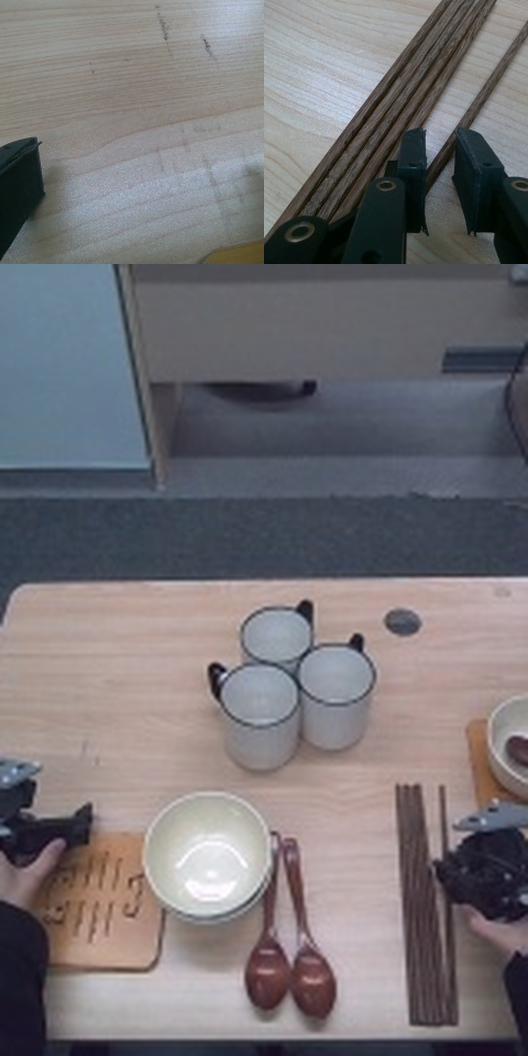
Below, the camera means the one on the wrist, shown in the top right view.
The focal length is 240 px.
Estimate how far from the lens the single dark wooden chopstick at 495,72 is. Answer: roughly 4.8 in
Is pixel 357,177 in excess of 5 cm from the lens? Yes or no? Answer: yes
